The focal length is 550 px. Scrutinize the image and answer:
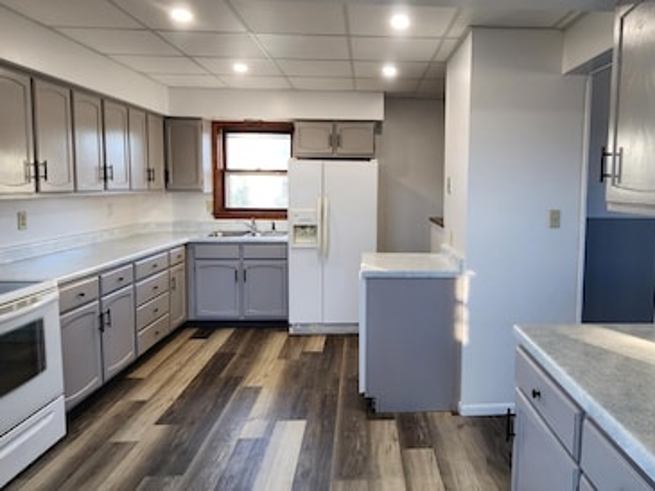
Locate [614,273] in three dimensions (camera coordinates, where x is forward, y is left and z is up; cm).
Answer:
(360, -200, -19)

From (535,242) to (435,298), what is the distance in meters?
0.66

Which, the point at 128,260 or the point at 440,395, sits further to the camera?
the point at 128,260

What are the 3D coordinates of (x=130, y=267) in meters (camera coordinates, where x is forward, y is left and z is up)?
(3.99, 1.36, -0.16)

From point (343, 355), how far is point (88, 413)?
1.83m

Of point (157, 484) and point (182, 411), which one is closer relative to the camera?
point (157, 484)

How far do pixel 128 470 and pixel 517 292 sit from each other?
222 centimetres

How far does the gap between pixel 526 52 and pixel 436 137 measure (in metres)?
2.53

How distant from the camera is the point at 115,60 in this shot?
412 centimetres

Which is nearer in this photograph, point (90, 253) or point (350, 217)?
point (90, 253)

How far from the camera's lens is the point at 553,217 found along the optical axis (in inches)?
118

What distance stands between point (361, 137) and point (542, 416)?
387cm

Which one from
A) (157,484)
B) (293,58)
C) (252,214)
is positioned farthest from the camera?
(252,214)

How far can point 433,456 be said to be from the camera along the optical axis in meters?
2.73

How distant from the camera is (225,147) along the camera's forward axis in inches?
225

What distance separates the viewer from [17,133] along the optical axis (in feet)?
10.7

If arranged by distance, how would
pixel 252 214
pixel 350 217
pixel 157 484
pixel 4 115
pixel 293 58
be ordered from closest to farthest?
pixel 157 484 < pixel 4 115 < pixel 293 58 < pixel 350 217 < pixel 252 214

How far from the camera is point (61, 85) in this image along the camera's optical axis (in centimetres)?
372

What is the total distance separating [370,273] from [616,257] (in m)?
1.79

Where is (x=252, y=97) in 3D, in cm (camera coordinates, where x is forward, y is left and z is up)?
(516, 68, 137)

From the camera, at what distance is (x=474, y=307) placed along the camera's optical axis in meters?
3.09

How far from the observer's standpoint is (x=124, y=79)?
4.39m

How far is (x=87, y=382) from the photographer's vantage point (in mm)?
3385
